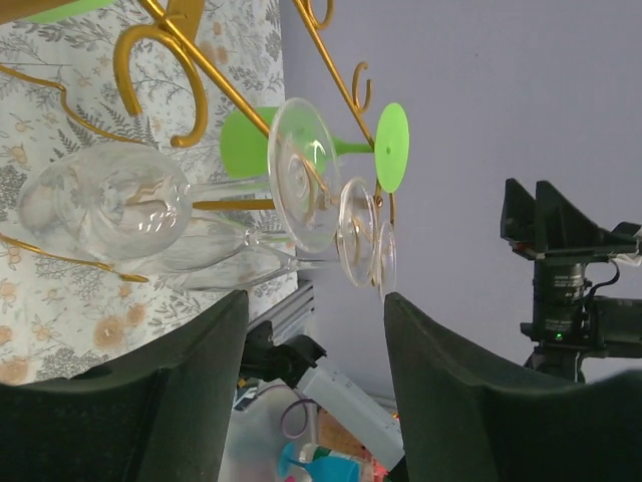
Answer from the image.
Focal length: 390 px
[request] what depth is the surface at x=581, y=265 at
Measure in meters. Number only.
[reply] 0.467
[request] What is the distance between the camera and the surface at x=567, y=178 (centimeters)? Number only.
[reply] 71.3
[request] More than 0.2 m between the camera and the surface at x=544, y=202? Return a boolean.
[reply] true
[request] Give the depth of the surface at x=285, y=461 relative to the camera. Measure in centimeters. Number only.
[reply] 87.3
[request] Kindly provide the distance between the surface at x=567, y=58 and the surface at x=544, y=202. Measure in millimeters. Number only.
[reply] 402
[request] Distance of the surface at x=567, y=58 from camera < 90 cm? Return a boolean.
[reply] true
